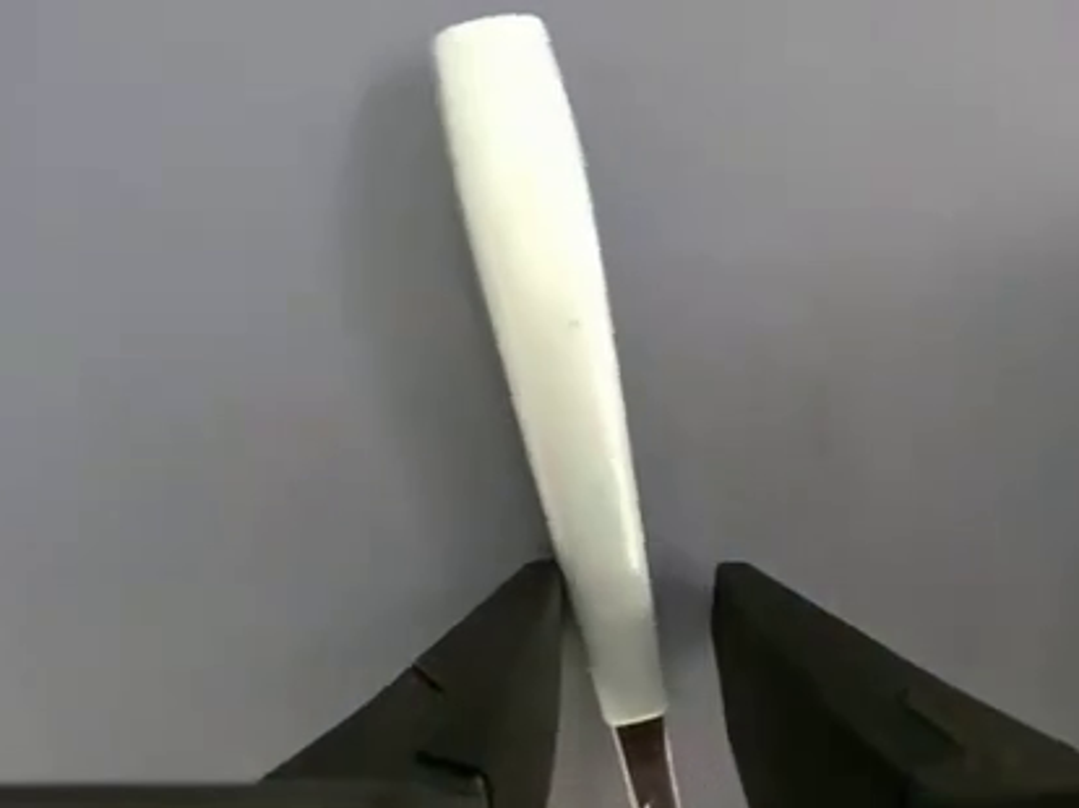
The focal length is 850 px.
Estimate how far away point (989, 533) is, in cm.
10.9
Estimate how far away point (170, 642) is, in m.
0.10
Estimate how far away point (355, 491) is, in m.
0.10
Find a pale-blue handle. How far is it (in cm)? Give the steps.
Position in the image: (538, 288)
Edge pixels: (506, 382), (616, 358)
Size in pixels = sqrt((616 - 506)^2 + (382 - 358)^2) = 113 px
Physical size: about 1.2 cm
Depth = focal length * physical size / size in pixels = 850 * 1.2 / 113 = 9.0 cm
